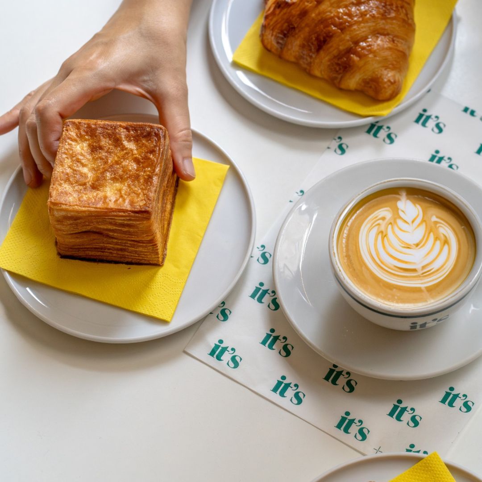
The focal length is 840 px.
[request] 10cm wide hole, the cube-shaped pastry pass or not
[reply] Yes.
